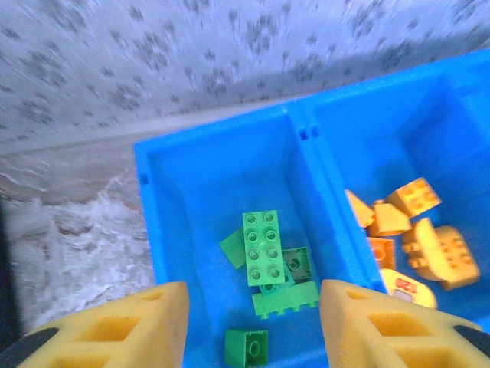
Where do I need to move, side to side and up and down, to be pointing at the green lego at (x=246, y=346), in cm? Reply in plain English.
That's 0.5 centimetres left and 19.0 centimetres down.
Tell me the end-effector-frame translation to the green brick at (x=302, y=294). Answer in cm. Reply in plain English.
You'd move 4.8 centimetres right, 14.9 centimetres down and 14.7 centimetres forward.
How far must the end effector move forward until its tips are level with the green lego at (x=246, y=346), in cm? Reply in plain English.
I'd say 12.1 centimetres.
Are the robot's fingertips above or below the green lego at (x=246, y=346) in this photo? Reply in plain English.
In the photo, the robot's fingertips are above the green lego at (x=246, y=346).
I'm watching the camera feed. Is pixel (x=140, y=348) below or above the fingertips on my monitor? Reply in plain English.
In the image, pixel (x=140, y=348) is below the fingertips.
